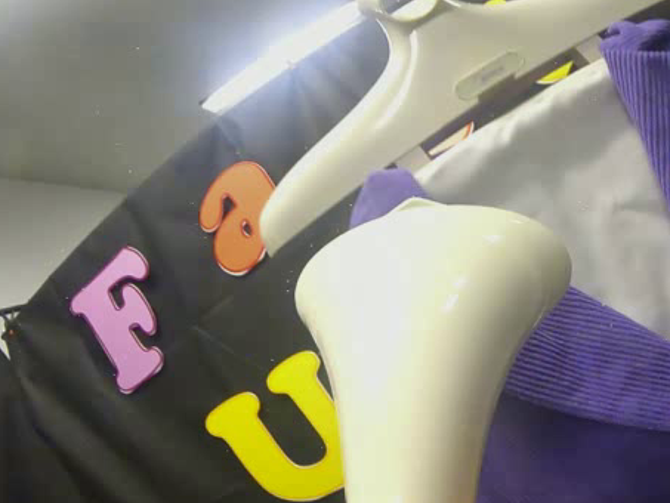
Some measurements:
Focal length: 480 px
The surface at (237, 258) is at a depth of 92 cm.
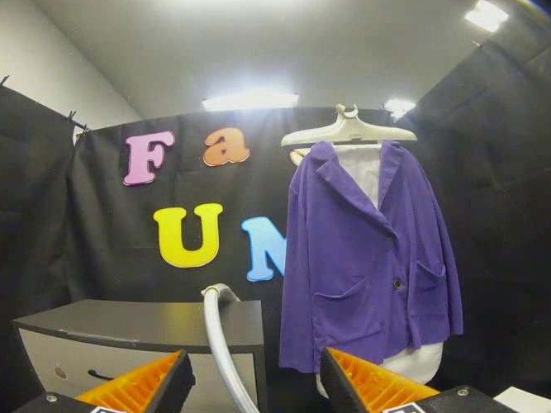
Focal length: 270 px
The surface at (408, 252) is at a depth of 53 cm.
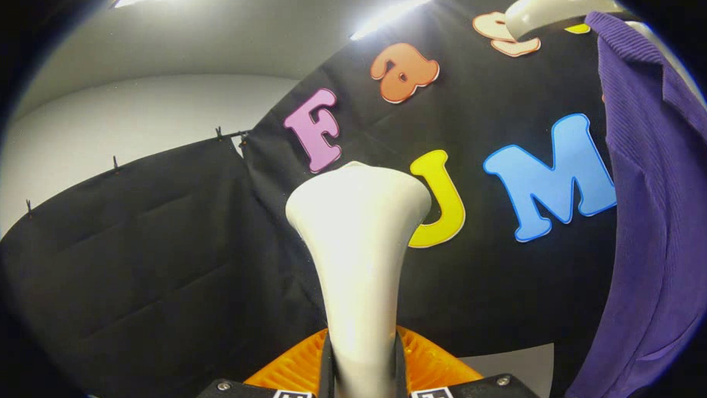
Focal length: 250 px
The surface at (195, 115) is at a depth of 120 cm.
